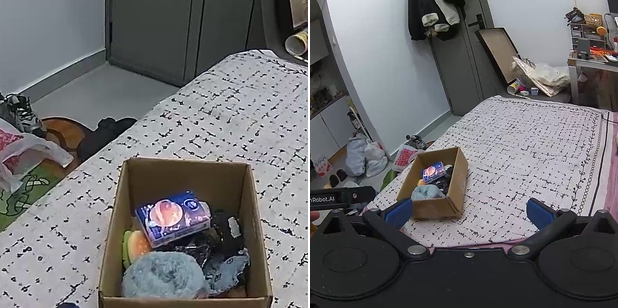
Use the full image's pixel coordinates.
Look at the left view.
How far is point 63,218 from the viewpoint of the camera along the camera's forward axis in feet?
1.707

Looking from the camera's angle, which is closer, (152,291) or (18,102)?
(152,291)

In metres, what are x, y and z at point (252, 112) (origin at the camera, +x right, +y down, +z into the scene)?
(0.179, -0.079, 0.739)

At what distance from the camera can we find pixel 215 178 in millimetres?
490

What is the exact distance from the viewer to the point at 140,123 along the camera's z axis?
702 mm

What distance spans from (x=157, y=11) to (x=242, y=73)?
3.097 feet

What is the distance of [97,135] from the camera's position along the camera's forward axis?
1369mm

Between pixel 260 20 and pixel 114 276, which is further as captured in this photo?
pixel 260 20

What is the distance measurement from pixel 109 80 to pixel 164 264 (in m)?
1.511

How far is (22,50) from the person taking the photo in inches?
60.09

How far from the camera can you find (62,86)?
1.767 meters

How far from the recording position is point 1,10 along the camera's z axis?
1.362 meters

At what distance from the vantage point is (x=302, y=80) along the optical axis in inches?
33.82

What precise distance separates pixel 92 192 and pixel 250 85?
42.7 centimetres

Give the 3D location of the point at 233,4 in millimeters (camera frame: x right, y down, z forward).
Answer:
(280, -570, 1465)

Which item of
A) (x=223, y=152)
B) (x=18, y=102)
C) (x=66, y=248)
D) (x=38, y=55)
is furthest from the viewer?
(x=38, y=55)

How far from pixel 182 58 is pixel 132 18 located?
0.302 meters
